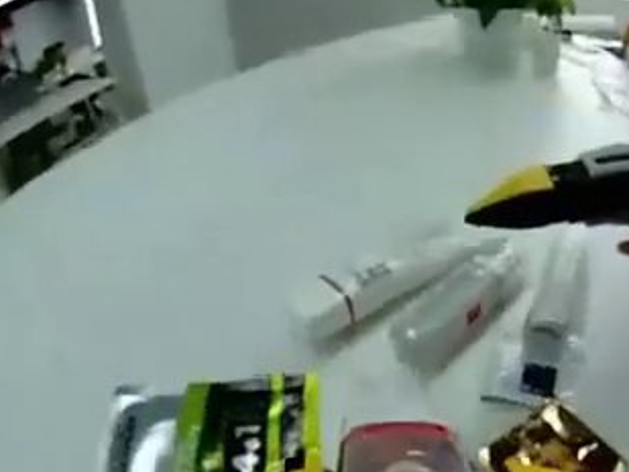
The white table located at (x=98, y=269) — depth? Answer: approximately 44.9 cm
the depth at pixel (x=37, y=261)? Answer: approximately 50.8 cm
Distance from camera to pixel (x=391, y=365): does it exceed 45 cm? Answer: no
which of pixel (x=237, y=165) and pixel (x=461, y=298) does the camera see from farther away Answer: pixel (x=237, y=165)
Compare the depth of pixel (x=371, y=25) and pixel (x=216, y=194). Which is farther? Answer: pixel (x=371, y=25)
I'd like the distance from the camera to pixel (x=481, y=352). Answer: approximately 26.1 cm
